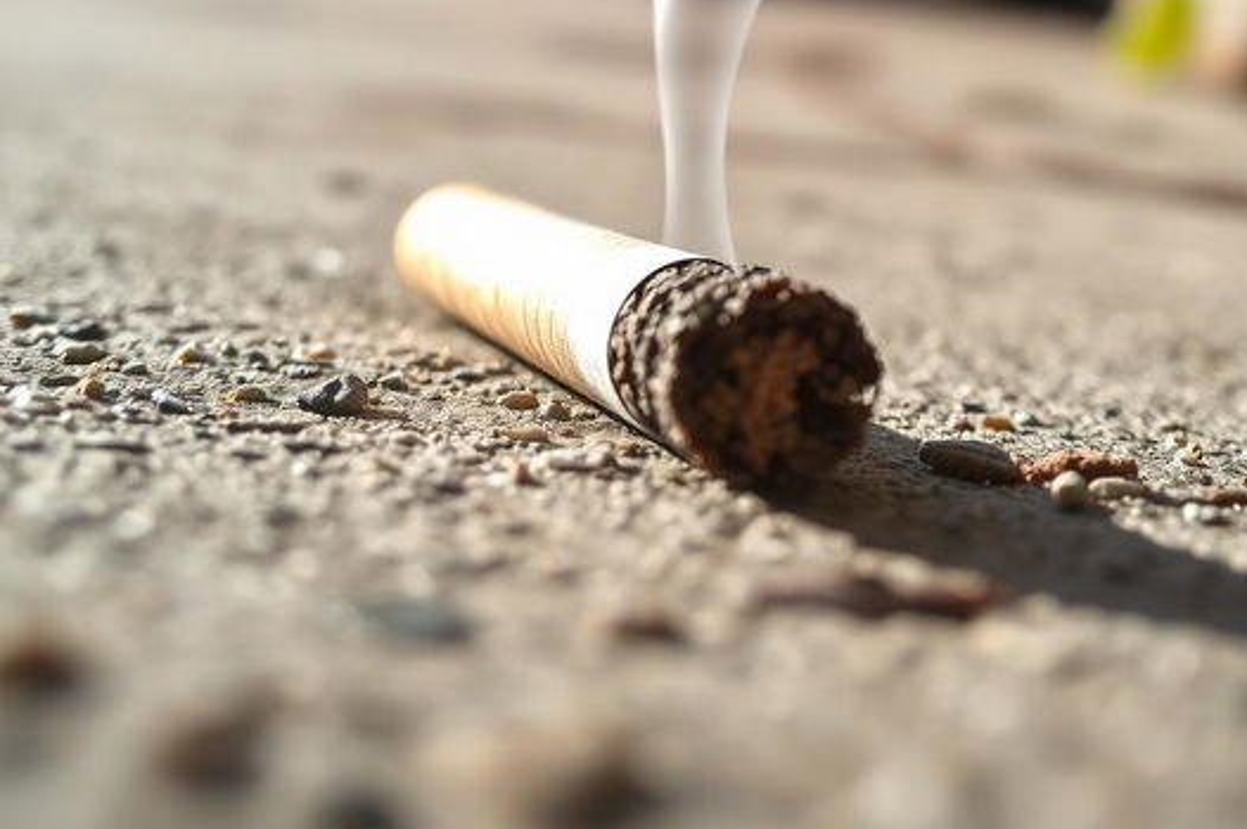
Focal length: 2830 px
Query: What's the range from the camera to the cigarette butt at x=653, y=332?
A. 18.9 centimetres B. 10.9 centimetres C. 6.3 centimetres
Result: B
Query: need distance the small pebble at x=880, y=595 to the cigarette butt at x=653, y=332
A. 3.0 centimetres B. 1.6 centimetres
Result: B
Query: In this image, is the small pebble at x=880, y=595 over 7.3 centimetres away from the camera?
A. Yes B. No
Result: A
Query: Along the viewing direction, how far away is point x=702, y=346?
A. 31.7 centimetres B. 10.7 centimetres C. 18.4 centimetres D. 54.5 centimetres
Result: B
